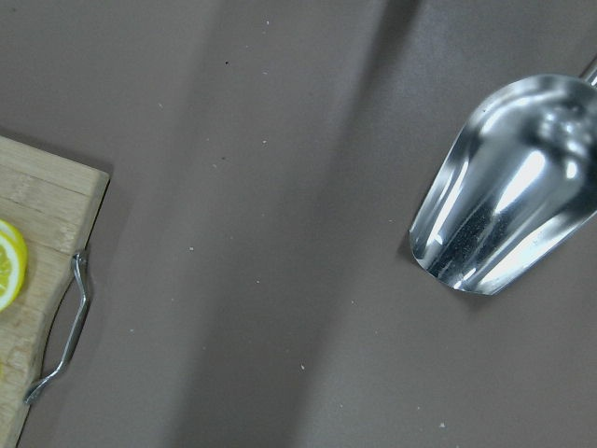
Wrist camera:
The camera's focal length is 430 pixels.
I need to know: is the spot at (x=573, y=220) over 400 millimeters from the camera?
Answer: no
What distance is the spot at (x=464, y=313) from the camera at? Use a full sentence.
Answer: The camera is separated from the spot at (x=464, y=313) by 294 millimeters.
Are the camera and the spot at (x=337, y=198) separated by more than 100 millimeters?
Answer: yes
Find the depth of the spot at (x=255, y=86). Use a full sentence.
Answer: Seen from the camera, the spot at (x=255, y=86) lies at a depth of 322 millimeters.
